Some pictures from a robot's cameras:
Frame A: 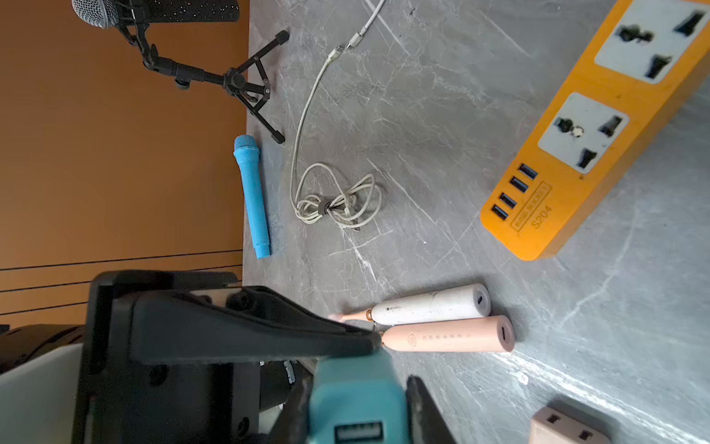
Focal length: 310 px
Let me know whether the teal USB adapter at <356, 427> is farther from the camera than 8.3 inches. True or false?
False

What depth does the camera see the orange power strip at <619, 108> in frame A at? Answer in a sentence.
The camera is 6.5 inches from the orange power strip at <619, 108> in frame A.

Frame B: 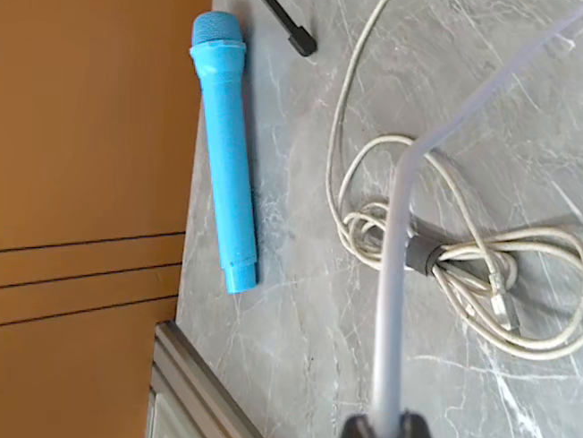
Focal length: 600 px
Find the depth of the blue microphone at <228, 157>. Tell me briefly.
About 21.5 inches from the camera.

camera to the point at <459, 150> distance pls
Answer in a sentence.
That's 13.8 inches.

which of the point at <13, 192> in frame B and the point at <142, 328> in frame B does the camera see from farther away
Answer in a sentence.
The point at <142, 328> in frame B lies farther out.

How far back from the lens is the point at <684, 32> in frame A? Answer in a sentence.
It's roughly 5.8 inches from the lens.

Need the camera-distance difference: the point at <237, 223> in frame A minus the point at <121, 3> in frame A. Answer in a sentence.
That's about 13.5 inches.

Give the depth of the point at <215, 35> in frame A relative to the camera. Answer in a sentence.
It's 27.0 inches away.

